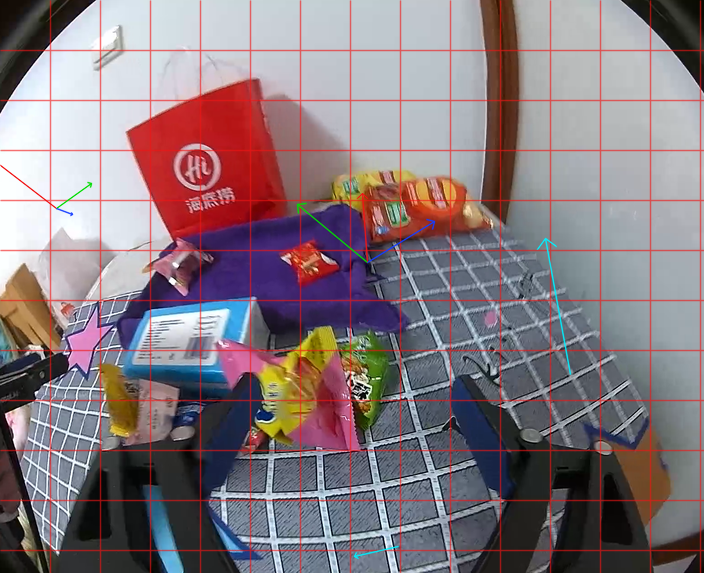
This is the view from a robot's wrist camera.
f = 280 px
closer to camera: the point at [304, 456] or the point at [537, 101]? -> The point at [304, 456].
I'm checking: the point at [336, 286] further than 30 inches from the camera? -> No.
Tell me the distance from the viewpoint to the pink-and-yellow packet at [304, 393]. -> 7.3 inches.
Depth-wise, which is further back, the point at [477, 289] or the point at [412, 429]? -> The point at [477, 289].
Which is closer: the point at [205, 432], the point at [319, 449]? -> The point at [205, 432].
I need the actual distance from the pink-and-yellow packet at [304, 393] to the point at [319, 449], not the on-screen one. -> 2.4 inches.
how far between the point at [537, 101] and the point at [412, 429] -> 23.1 inches.
